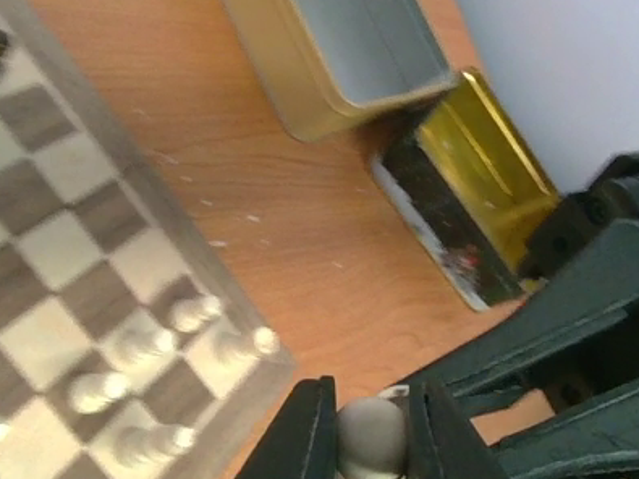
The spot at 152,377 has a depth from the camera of 30.6cm.
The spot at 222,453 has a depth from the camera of 31.9cm.
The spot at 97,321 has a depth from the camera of 29.7cm.
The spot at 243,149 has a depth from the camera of 42.9cm.
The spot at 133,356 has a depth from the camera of 30.3cm.
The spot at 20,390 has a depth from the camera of 26.6cm.
